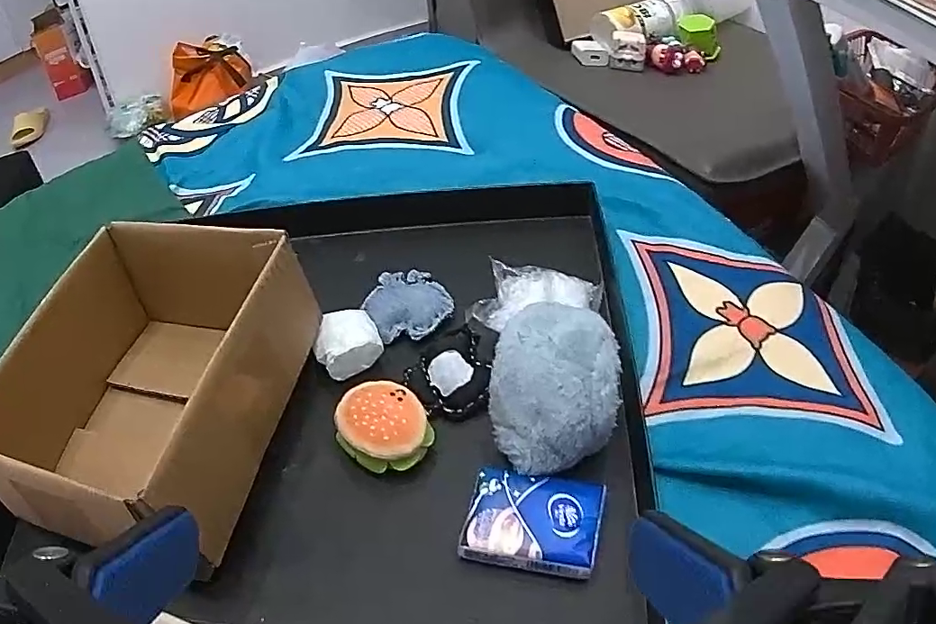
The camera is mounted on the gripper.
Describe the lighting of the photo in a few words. Indoor and fairly bright
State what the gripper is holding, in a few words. Nothing; the jaws are empty
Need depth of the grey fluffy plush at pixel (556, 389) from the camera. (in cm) About 33.8cm
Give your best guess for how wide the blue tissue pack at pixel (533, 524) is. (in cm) About 7.1cm
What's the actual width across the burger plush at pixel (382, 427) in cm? About 5.4cm
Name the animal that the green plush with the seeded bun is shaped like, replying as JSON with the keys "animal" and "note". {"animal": null, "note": "The plush with the seeded bun is shaped like a burger, not an animal, and its bun is orange with green only at the bottom."}
